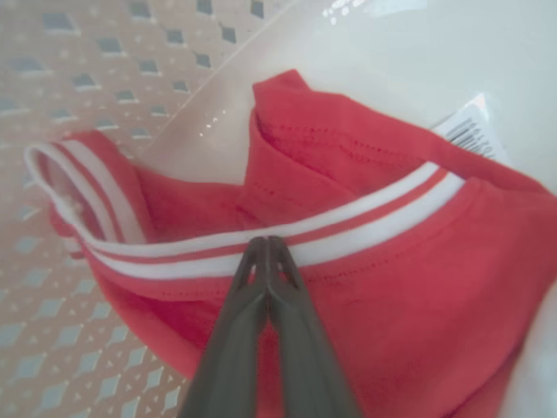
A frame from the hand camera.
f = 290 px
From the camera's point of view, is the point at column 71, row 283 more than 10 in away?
No

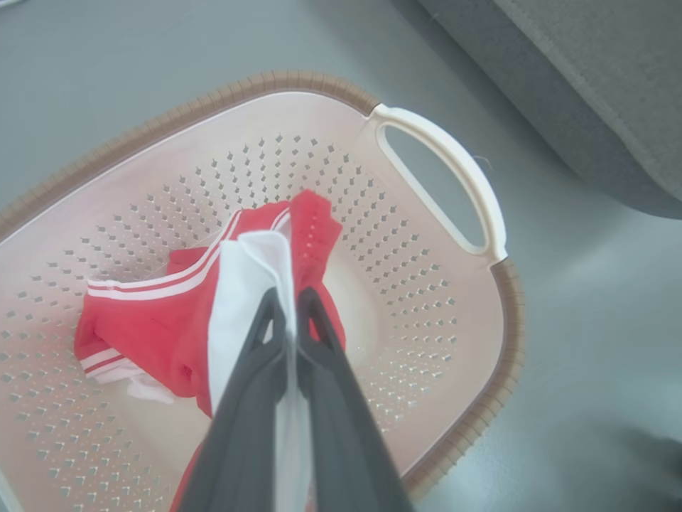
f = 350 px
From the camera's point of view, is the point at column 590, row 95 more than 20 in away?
No

